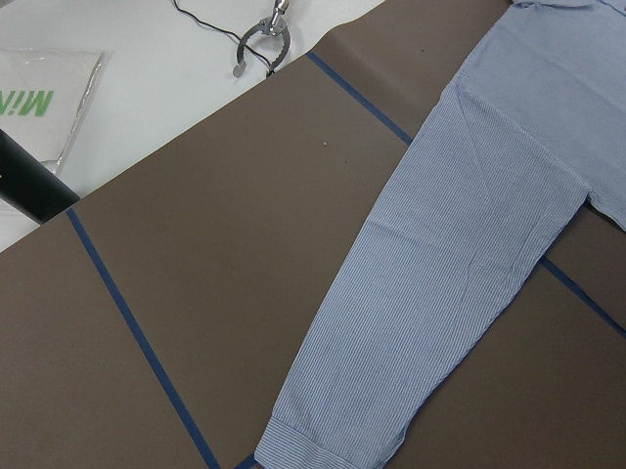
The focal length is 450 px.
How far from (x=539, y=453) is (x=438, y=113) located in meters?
0.404

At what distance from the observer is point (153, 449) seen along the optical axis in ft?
1.511

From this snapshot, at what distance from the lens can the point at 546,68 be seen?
601 mm

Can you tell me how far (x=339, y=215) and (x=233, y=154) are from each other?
17.3 cm

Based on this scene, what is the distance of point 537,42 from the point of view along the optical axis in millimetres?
622

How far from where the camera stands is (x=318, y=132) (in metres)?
0.606

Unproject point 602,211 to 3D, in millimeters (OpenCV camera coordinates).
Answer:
(322, -29, 507)

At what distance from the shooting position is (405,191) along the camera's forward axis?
21.69 inches

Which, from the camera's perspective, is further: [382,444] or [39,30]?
[39,30]

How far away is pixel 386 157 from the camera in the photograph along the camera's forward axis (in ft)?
1.887

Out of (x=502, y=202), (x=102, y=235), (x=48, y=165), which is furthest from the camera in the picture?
(x=48, y=165)

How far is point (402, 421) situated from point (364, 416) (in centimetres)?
3.7

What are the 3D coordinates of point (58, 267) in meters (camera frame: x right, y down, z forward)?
(-0.319, 0.038, 0.567)

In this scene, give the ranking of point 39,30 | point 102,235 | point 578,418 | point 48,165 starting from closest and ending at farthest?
point 578,418
point 102,235
point 48,165
point 39,30

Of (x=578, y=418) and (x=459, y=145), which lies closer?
(x=578, y=418)

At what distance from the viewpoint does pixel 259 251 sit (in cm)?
54.2

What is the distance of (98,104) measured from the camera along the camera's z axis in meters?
0.826

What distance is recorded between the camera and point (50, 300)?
1.799ft

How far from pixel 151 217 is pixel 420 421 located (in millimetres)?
398

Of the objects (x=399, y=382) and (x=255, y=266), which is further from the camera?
(x=255, y=266)

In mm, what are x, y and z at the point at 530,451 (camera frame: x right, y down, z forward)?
(200, 198, 418)

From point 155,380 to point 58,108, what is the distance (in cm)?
59.8

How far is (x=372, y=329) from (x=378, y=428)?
97mm
